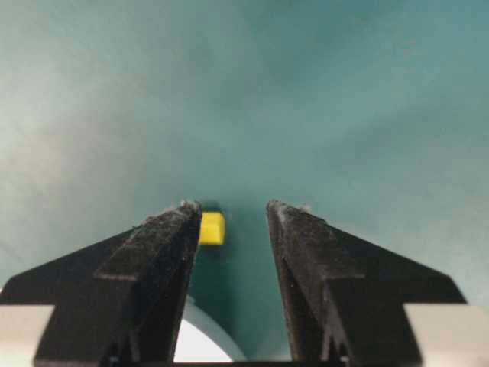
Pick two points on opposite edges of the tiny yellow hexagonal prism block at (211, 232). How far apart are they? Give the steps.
Physical size ≈ 1.5 cm
Endpoints: (211, 244), (212, 211)
Size in the image = √((212 − 211)² + (244 − 211)²) = 33 px
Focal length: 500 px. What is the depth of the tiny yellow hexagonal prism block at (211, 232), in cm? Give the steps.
Distance = focal length × physical size / size in the image = 500 × 1.5 / 33 = 22.7 cm
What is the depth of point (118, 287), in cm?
8.3
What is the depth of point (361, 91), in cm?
21.1
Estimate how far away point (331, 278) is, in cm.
8.5
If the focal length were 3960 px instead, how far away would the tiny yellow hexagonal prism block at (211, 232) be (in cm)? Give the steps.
Distance = focal length × physical size / size in the image = 3960 × 1.5 / 33 = 180.0 cm
